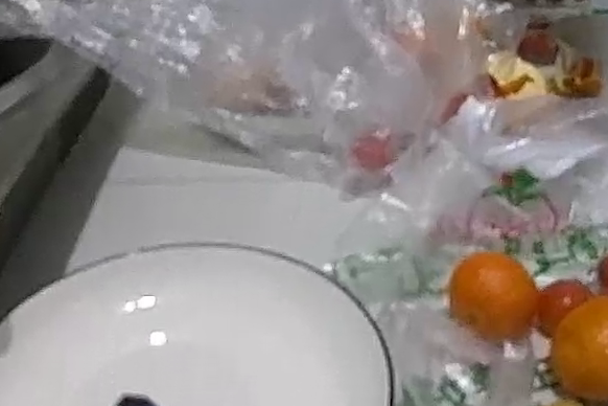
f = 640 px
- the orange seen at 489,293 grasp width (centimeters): 4.0
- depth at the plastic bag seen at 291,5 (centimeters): 36.4
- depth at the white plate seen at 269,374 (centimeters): 25.7
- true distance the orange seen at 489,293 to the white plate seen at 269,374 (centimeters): 9.8
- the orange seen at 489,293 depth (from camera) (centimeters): 26.8
